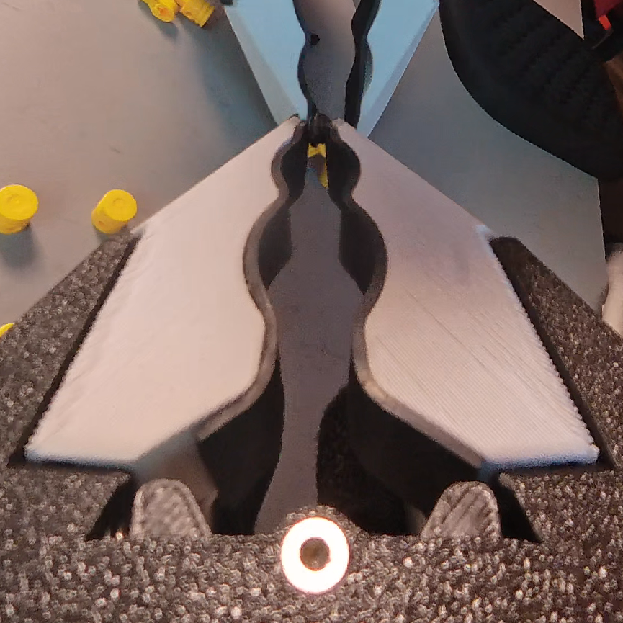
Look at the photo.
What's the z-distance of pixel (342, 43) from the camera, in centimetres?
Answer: 25.4 centimetres
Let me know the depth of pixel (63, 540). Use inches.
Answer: 2.5 inches
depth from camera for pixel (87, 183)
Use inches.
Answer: 6.5 inches
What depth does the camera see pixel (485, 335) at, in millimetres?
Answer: 81 millimetres
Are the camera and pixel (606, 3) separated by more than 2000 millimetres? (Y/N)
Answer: N
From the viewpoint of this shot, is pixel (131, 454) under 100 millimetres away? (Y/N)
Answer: Y
